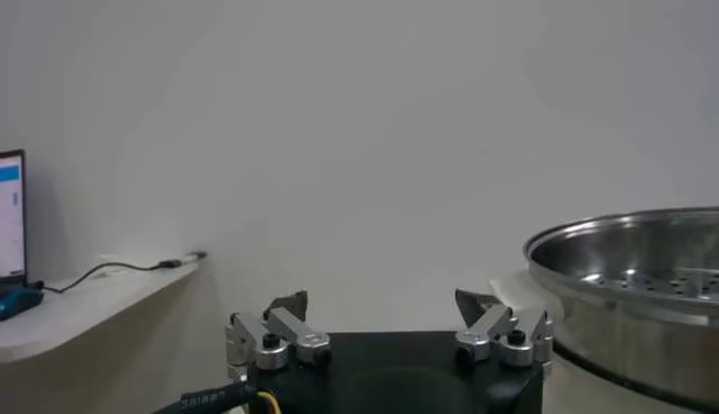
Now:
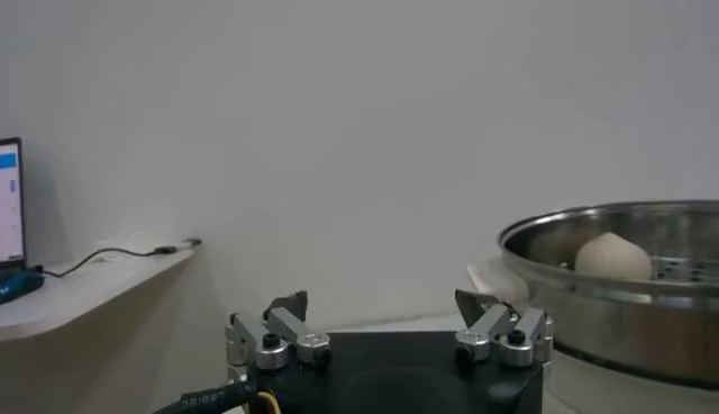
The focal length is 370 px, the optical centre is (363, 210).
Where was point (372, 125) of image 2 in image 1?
[383, 132]
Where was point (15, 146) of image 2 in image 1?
[18, 159]
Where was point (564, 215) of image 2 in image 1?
[596, 223]
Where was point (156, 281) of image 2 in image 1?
[160, 296]
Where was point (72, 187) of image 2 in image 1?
[75, 199]
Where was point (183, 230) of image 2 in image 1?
[186, 242]
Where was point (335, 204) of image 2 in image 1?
[345, 214]
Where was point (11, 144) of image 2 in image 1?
[14, 156]
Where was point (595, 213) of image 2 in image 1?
[631, 220]
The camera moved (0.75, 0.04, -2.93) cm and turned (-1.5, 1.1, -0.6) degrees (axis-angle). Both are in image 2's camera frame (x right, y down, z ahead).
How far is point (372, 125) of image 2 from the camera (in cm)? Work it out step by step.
Match in image 1: (383, 132)
Lens distortion: small
Without the rotation = (383, 132) rotated by (1.5, -1.1, 0.6) degrees = (377, 122)
Disparity in x = 377 - 372 = 5 px, too small to triangulate
Depth ≈ 68.2 cm
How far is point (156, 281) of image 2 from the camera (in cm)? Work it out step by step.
Match in image 1: (160, 296)
Lens distortion: small
Without the rotation = (160, 296) rotated by (1.5, -1.1, 0.6) degrees = (151, 285)
Disparity in x = 151 - 156 = -5 px, too small to triangulate
Depth ≈ 73.9 cm
